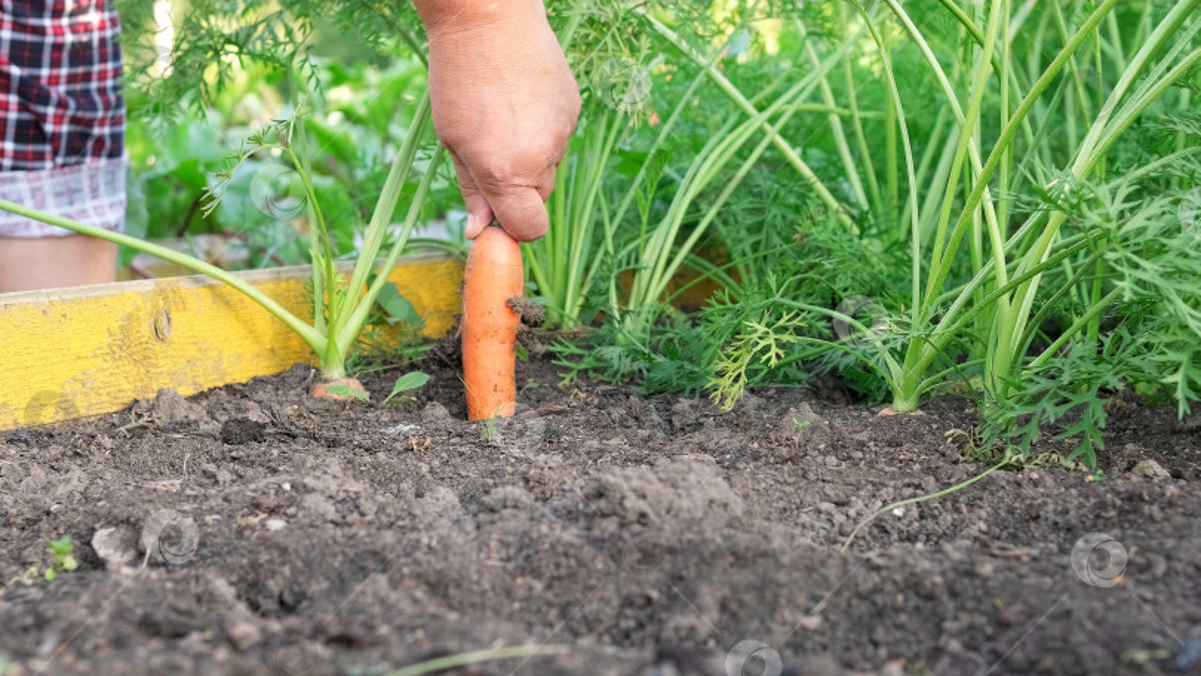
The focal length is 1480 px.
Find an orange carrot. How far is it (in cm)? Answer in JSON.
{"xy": [491, 325], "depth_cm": 98.0}
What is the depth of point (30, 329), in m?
0.951
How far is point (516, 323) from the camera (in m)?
0.990
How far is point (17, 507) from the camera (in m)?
0.822
